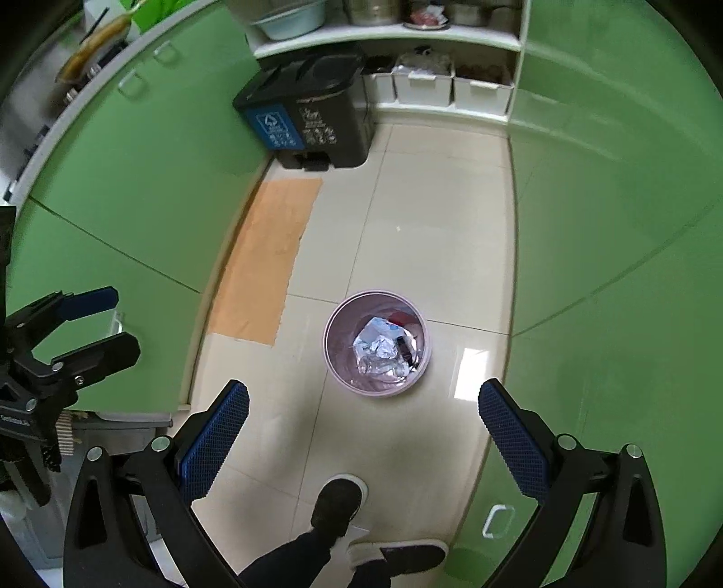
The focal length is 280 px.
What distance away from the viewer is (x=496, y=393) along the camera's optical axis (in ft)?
0.308

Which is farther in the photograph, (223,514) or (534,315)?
(223,514)

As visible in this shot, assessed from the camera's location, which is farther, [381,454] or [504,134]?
[504,134]

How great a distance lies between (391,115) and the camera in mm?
909

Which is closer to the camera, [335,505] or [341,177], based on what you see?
[335,505]

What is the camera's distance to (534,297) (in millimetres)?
502

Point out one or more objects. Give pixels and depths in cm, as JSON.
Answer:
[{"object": "pink bin", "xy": [377, 343], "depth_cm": 67.8}]

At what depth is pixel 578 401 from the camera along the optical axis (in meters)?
0.259

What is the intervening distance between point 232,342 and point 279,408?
10.45 inches

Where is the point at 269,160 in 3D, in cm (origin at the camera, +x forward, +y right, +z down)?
(98.3, -39.3, -60.6)

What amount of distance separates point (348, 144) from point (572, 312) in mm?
811

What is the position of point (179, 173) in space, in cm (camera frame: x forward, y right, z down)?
(58.6, -52.0, -37.5)

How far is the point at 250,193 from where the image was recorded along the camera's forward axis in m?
0.935

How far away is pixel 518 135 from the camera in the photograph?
26.46 inches

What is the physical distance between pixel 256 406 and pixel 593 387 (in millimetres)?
812

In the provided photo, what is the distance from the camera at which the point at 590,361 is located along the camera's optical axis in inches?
9.94

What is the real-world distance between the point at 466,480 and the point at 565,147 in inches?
30.97

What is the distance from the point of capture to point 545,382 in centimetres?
37.5
